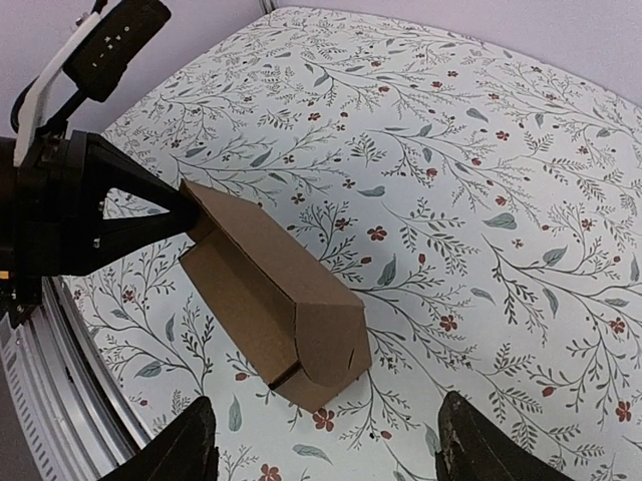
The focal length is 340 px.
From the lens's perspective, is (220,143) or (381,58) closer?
(220,143)

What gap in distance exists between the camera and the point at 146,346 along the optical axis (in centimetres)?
29.3

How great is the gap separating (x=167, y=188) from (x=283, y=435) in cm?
19.7

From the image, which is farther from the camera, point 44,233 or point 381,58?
point 381,58

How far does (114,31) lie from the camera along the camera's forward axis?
10.8 centimetres

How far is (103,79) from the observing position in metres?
0.116

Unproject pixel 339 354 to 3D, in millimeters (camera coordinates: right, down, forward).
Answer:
(8, 57, 163)

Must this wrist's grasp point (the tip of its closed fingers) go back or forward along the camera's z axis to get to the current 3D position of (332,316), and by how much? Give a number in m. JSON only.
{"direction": "forward", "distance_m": 0.054}

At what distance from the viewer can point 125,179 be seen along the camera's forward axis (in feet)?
0.482

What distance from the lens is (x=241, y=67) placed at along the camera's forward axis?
549mm

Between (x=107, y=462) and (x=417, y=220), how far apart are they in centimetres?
38.1

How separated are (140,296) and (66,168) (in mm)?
254

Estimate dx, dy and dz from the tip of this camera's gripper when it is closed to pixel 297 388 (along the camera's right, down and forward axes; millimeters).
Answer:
(-15, 28, 79)

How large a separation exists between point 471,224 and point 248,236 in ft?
0.729

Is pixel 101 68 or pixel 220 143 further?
pixel 220 143

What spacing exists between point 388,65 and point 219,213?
1.365 feet

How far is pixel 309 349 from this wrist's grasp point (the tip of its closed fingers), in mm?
45

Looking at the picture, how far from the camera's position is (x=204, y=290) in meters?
0.196

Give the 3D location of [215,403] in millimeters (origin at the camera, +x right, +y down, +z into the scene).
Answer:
(-90, 138, 255)

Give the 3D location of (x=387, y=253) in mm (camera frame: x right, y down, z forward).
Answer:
(58, 13, 300)

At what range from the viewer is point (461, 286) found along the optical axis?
270 mm

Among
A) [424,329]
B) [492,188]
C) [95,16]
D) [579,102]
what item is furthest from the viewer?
[579,102]

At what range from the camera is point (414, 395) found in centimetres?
23.2

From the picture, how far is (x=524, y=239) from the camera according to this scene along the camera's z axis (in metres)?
0.278

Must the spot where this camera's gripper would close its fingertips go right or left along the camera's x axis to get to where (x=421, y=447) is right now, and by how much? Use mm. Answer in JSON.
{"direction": "right", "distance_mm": 71}

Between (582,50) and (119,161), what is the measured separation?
1.958ft

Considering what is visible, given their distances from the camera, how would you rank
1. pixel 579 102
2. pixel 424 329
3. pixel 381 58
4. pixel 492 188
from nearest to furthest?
pixel 424 329 → pixel 492 188 → pixel 579 102 → pixel 381 58
